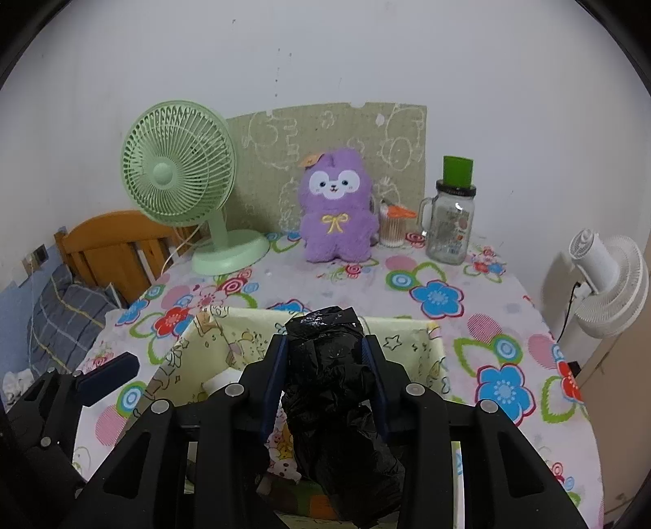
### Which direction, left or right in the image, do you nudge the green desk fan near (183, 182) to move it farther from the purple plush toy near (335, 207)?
Left.

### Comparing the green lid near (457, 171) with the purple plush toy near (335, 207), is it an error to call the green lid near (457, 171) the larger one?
Yes.

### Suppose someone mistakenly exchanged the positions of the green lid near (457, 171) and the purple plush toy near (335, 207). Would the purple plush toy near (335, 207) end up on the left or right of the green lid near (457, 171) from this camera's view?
Right.

